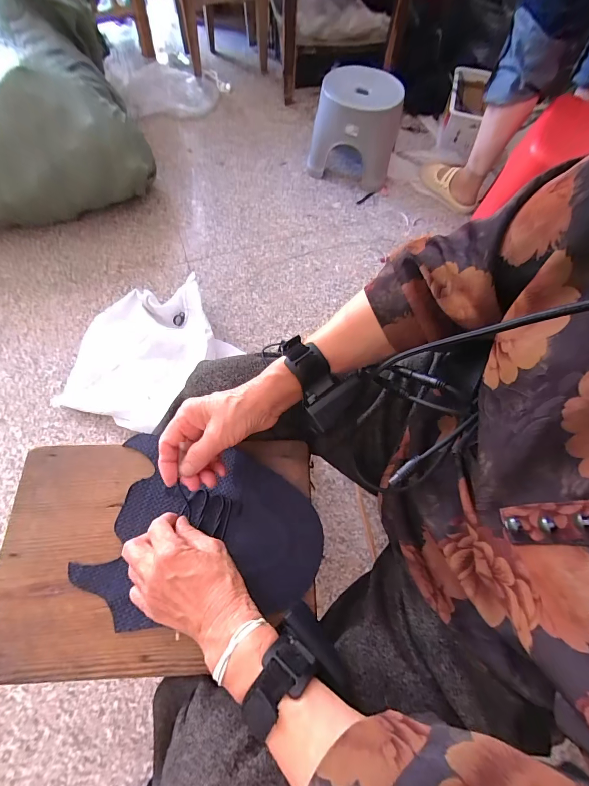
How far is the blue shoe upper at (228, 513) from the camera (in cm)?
37.2
